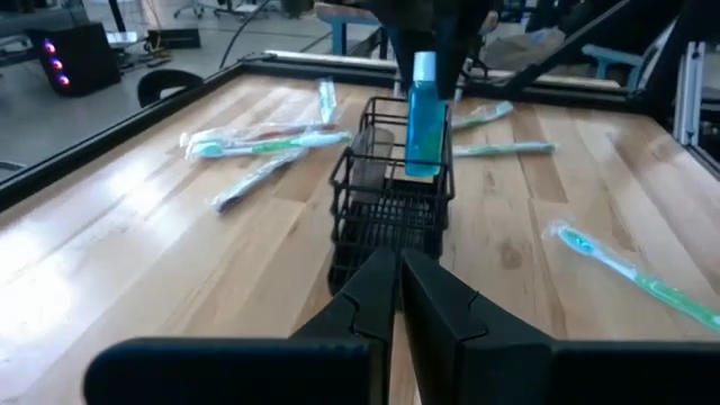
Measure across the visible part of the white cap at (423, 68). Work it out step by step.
Actual size ≈ 1.9 cm
Edge pixels: (423, 80), (425, 51)
Size in pixels = sqrt((425 - 423)^2 + (80 - 51)^2) = 29 px
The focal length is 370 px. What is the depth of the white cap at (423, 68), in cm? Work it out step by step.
Distance = focal length * actual size / size in pixels = 370 * 1.9 / 29 = 24.2 cm
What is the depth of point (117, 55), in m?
3.539
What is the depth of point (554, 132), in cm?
52.3
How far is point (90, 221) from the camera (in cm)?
33.9
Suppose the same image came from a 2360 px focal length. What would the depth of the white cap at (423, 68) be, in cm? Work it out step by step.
Distance = focal length * actual size / size in pixels = 2360 * 1.9 / 29 = 154.6 cm
